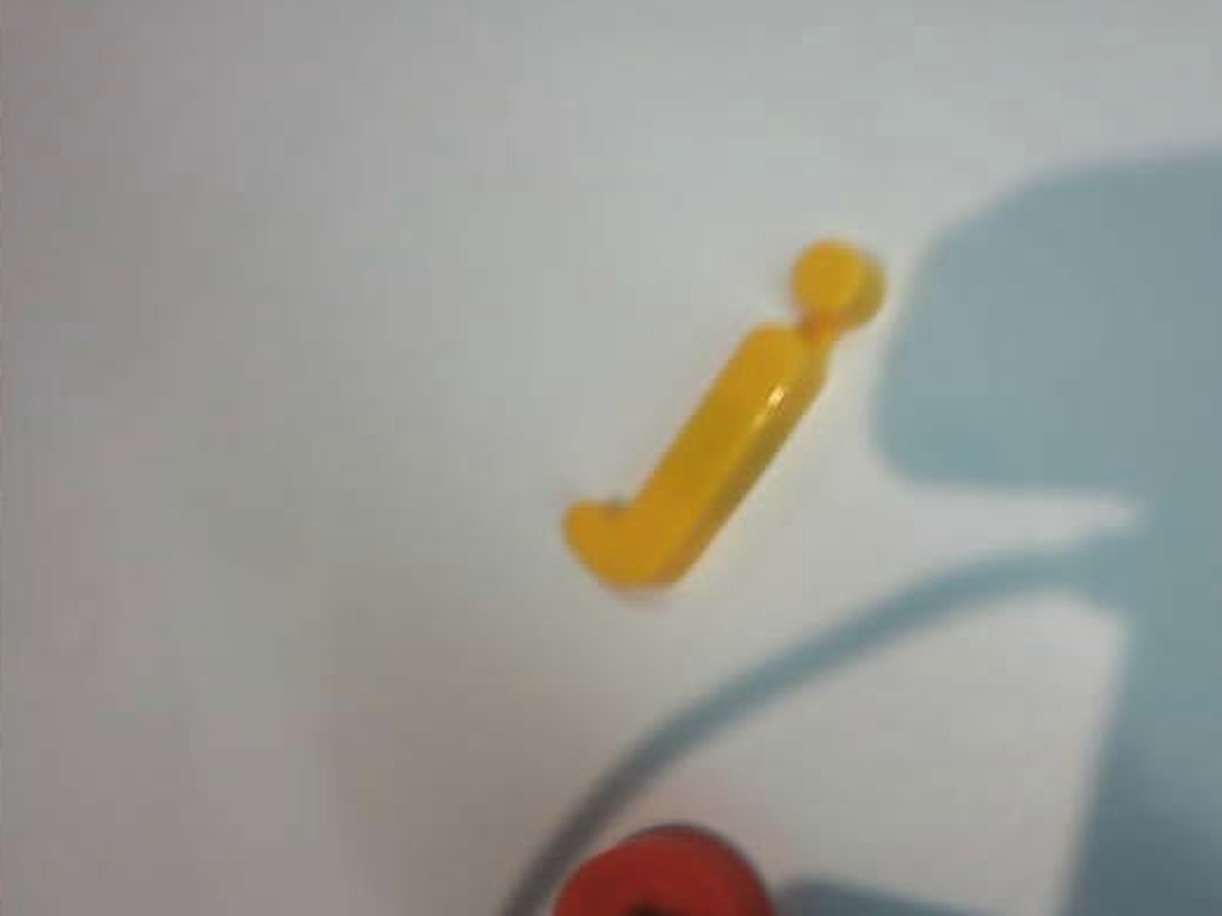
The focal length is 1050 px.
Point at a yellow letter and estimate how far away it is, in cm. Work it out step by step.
Location: (708, 464)
Endpoints: (595, 576), (880, 265)
Apparent size = √((880 - 595)² + (576 - 265)²) = 422 px
Real size ≈ 4.1 cm
Distance from the camera = focal length × real size / apparent size = 1050 × 4.1 / 422 = 10.2 cm
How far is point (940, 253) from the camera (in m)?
0.094
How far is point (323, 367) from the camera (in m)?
0.132
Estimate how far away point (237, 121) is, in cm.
14.1
